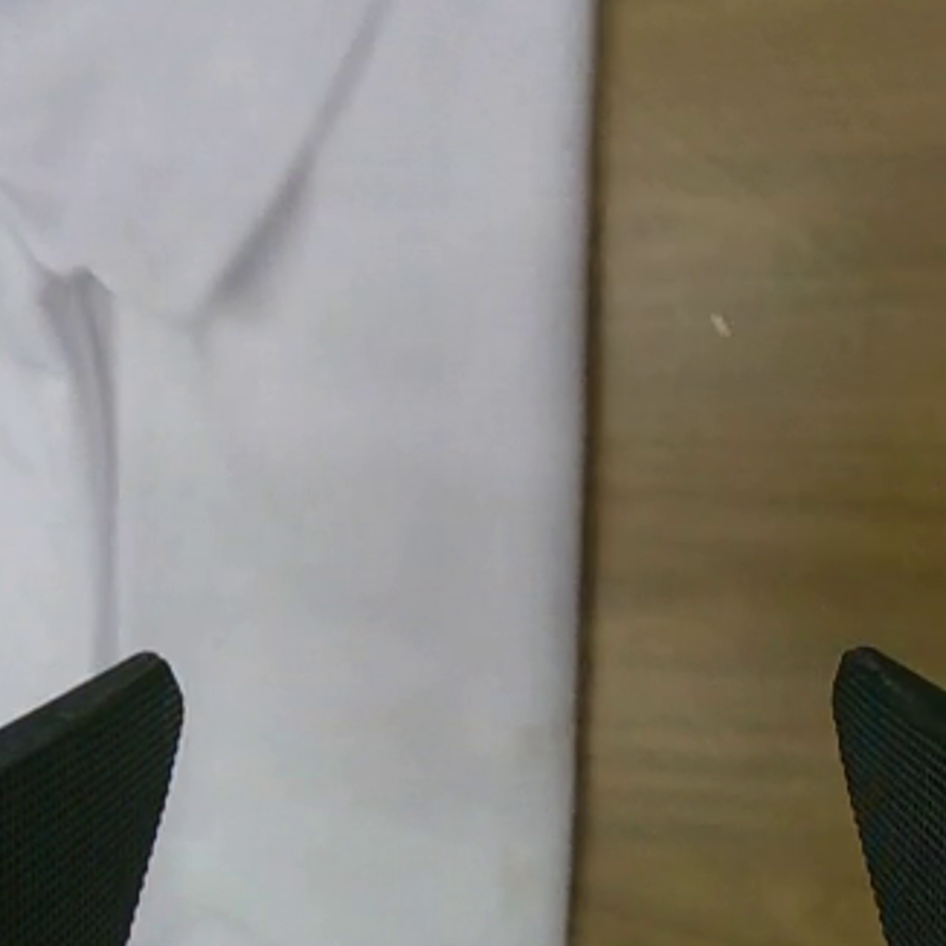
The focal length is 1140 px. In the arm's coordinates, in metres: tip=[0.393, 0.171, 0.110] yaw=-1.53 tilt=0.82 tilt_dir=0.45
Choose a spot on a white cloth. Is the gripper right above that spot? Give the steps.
White cloth: at (192, 129)
Where the gripper would land: (691, 569)
Gap right in the image ~ -0.115 m
Gap up in the image ~ 0.097 m
Image right, in the arm's axes = (cos(yaw), sin(yaw)) = (cos(-1.53), sin(-1.53)) = (0.041, -0.999)
Image up, in the arm's axes = (-sin(yaw), cos(yaw)) = (0.999, 0.041)
Move = gap right * image right + gap up * image up = -0.115 * (0.041, -0.999) + 0.097 * (0.999, 0.041) = (0.092, 0.119) m
Target = tip + move = (0.393, 0.171) + (0.092, 0.119) = (0.485, 0.290) m
Length of the move = sqrt(0.092**2 + 0.119**2) = 0.150 m
Lined up (within 0.02 m)? 0.150 >= 0.02, so no
